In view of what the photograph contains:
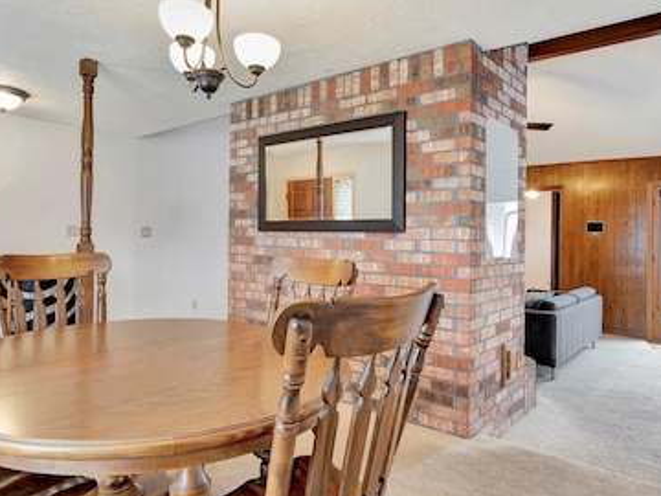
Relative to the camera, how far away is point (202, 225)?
563 centimetres

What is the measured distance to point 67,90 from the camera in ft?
12.5

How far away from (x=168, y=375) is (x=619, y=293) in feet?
21.9

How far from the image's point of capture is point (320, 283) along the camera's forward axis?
206cm

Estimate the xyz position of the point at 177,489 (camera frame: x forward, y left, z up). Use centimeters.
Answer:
(149, 49, -77)

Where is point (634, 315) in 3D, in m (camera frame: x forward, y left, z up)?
(6.14, -4.12, -0.89)

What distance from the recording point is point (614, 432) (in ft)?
10.4

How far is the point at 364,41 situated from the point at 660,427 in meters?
3.37

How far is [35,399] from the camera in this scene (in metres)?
1.11

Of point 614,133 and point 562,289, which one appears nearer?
point 614,133

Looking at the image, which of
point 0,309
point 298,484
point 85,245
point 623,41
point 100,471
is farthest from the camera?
point 85,245

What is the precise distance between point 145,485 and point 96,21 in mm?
2399

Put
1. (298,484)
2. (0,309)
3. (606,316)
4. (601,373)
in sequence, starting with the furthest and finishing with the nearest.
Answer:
(606,316) > (601,373) > (0,309) > (298,484)

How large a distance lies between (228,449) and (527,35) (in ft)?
8.61

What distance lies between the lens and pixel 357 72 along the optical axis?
123 inches

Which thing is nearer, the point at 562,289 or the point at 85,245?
the point at 85,245

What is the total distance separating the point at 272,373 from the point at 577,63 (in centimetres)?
349

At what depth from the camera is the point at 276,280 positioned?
235cm

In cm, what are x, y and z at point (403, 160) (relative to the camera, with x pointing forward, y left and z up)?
(288, -47, 57)

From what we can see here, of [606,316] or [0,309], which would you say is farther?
[606,316]

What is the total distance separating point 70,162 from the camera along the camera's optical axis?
5141mm

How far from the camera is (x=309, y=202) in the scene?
11.2 feet

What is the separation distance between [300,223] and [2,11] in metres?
2.14
